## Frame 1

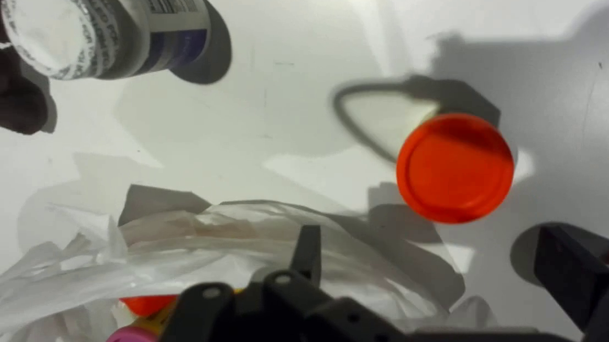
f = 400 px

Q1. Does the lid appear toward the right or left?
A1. Right.

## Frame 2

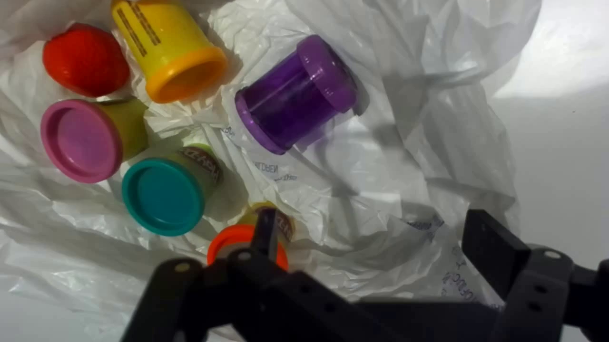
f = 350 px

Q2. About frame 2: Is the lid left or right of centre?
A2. Left.

